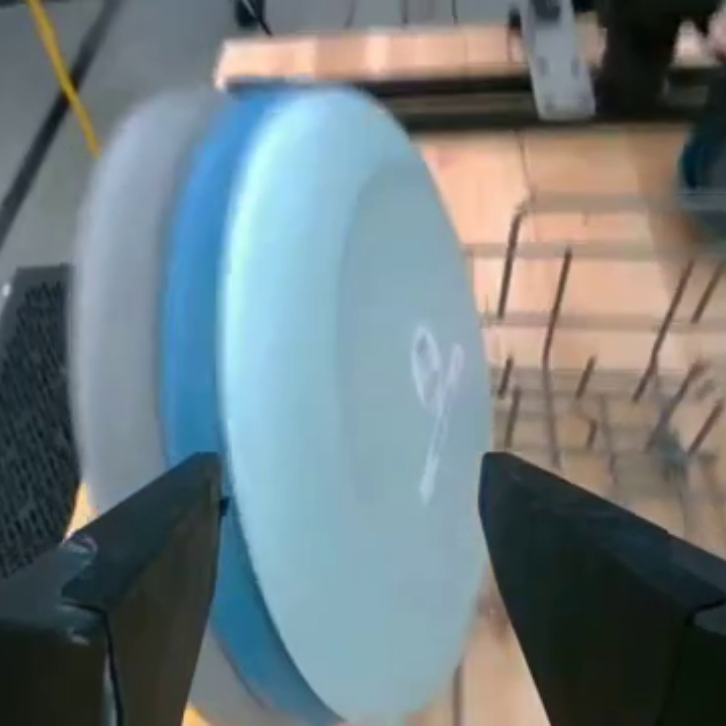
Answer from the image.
Query: distance from fingertips to the blue plate at (361,301) (millimetres)? No need to be exact. Digits only.
Result: 119
